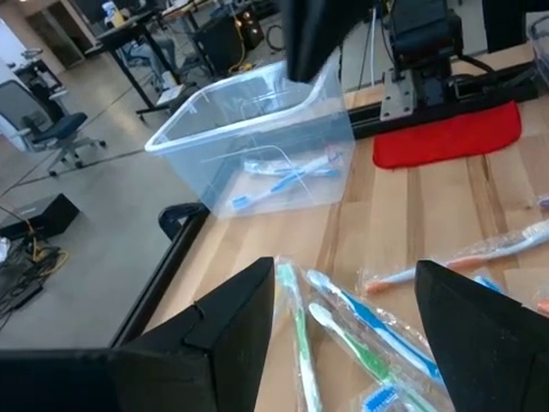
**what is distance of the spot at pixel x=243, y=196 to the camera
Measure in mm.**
It's about 532 millimetres away.

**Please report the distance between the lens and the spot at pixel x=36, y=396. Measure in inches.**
About 1.5 inches from the camera.

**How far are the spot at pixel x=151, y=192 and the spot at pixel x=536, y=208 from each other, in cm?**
I'd say 293.7 centimetres.

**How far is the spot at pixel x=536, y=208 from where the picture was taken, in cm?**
I'd estimate 33.8 centimetres.

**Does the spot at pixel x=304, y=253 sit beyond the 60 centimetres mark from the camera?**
No

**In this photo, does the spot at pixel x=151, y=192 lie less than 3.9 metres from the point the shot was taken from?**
Yes

